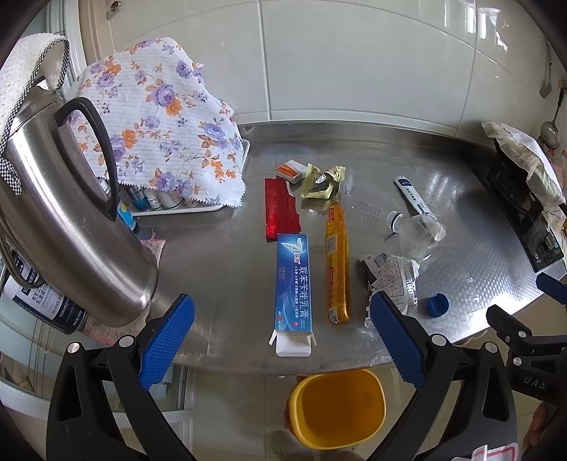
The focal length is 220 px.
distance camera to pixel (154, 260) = 30.3cm
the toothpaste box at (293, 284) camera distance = 25.0cm
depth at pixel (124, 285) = 22.9cm
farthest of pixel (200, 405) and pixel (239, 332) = pixel (200, 405)
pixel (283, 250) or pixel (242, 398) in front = pixel (283, 250)
